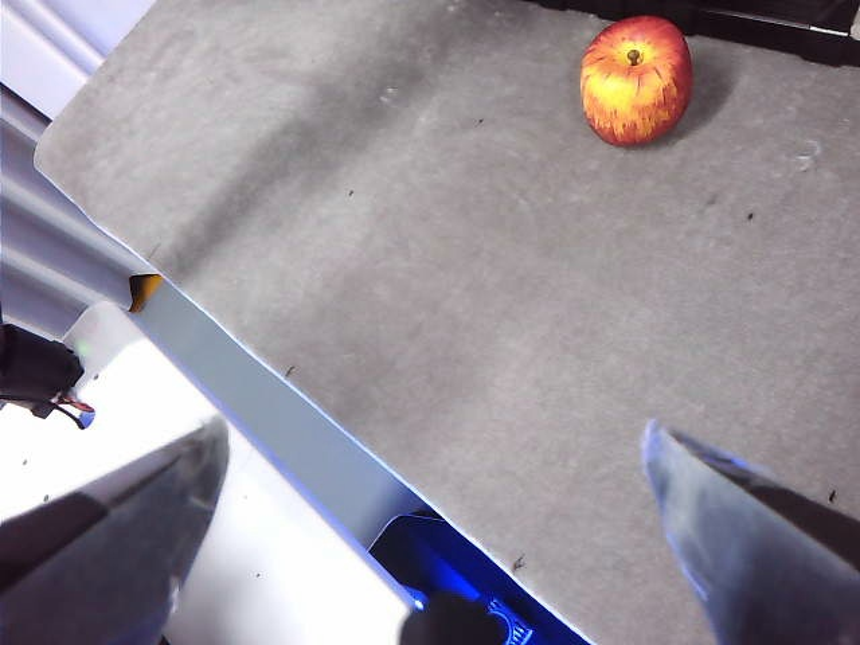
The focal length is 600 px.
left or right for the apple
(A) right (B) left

(A) right

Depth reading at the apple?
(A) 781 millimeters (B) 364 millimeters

(B) 364 millimeters

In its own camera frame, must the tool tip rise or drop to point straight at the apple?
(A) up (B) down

(A) up

